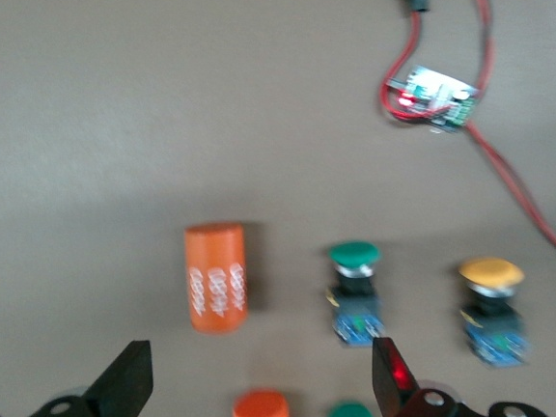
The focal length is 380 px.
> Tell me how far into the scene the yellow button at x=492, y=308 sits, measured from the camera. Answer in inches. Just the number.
11.1
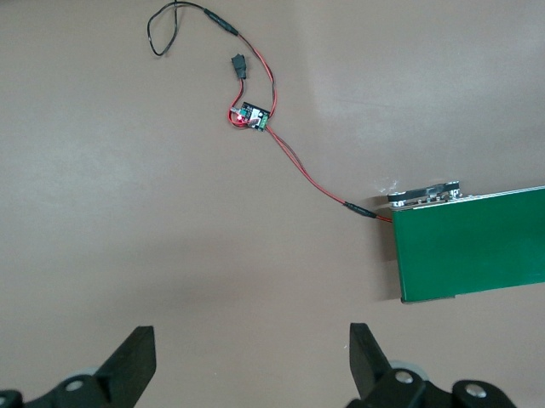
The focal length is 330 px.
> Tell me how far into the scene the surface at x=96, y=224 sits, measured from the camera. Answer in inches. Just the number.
23.5
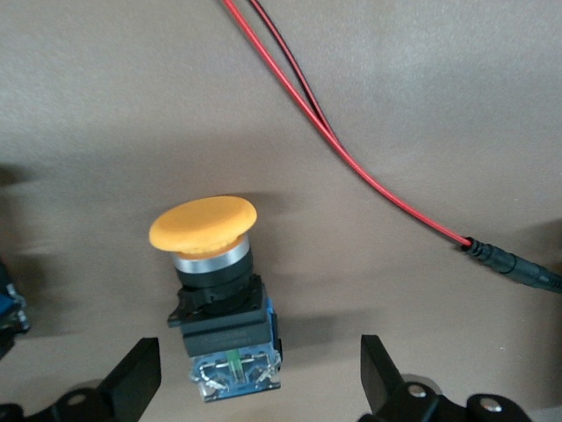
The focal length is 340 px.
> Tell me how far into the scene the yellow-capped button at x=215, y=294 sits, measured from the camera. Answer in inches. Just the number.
5.0
